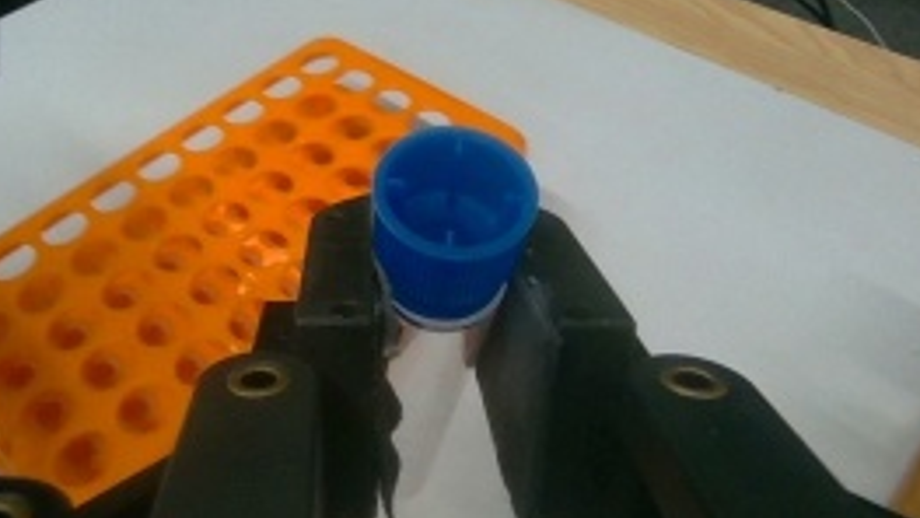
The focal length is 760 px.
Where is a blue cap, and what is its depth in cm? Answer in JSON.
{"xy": [456, 215], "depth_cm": 7.2}
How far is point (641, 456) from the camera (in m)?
0.066
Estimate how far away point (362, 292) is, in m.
0.078
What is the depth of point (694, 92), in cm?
38.4
